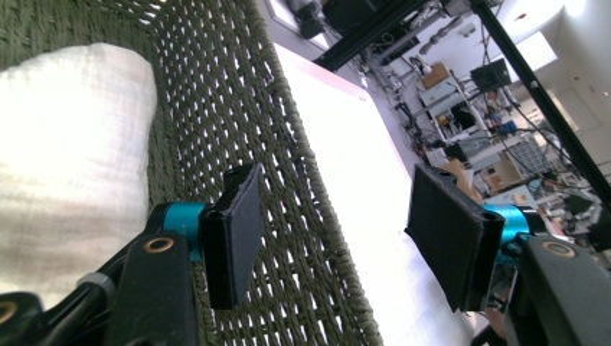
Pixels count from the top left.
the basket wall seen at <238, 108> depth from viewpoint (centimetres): 19.9
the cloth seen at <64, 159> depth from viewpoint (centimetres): 14.9
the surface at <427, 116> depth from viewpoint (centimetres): 409.3
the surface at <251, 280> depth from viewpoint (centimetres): 18.0
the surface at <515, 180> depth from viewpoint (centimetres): 453.4
